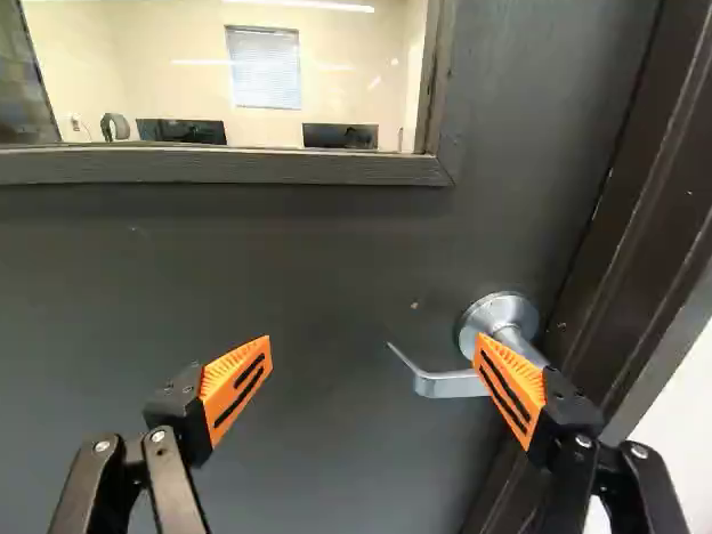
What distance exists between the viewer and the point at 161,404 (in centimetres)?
11.1

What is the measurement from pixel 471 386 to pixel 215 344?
0.233m

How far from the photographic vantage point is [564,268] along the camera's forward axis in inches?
10.28

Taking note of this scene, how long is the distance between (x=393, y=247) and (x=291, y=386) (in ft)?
0.604

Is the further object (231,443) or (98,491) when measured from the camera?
(231,443)

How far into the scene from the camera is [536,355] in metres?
0.233

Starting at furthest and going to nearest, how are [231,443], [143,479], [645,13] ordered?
[231,443] → [645,13] → [143,479]

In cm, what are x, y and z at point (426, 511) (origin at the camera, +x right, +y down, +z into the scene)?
(11.8, 41.4, 43.5)

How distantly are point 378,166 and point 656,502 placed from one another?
0.688ft

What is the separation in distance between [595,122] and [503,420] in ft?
1.162

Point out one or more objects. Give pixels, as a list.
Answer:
- wall (690, 423)
- window (179, 80)

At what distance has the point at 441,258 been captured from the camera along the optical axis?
0.245 metres

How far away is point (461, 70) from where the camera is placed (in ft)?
0.622

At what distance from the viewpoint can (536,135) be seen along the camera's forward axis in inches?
8.27

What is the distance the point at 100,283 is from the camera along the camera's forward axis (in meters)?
0.226

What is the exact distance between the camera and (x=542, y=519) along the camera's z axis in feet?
0.245

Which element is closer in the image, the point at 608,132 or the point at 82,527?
the point at 82,527

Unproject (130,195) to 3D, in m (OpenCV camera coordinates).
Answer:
(-0.162, -0.051, 0.202)
